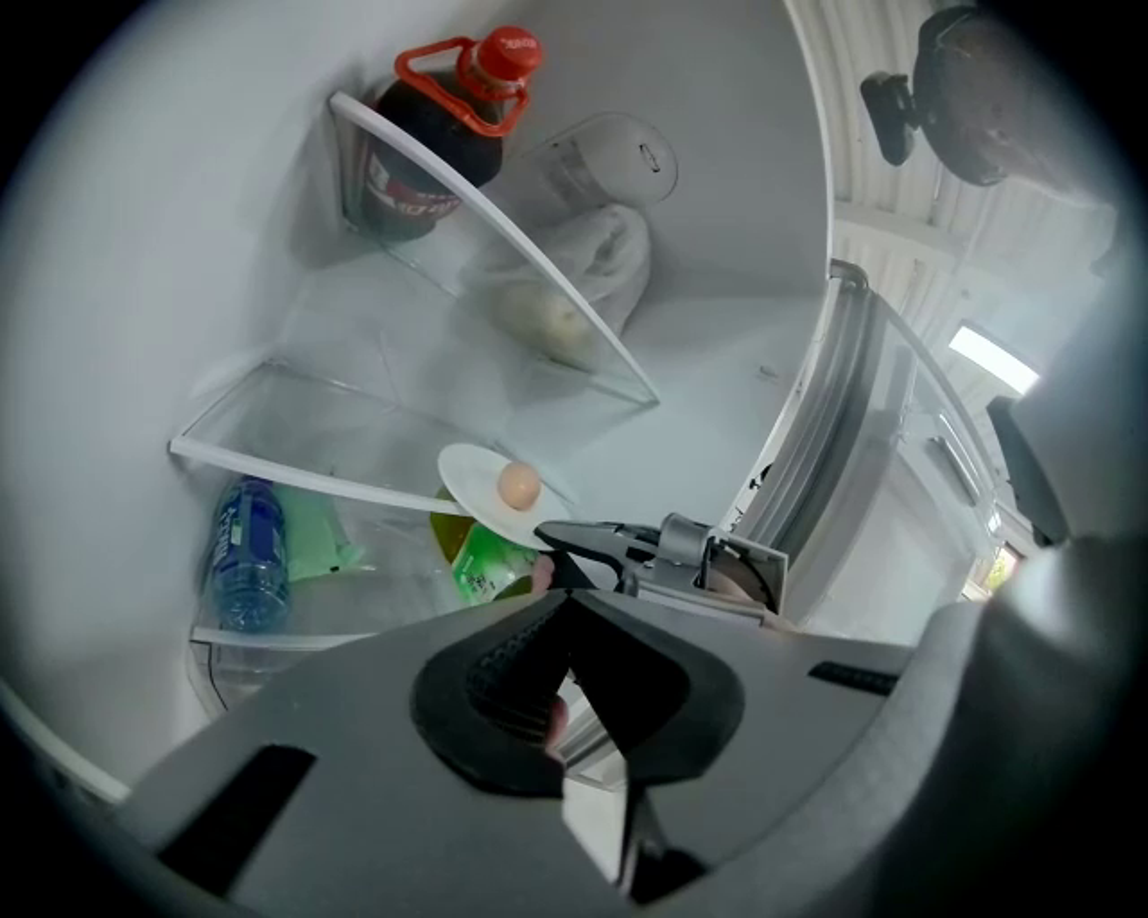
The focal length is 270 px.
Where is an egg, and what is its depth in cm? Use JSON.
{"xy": [521, 486], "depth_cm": 25.1}
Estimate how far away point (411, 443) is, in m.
0.425
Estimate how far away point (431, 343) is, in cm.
38.0
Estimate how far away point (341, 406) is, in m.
0.327
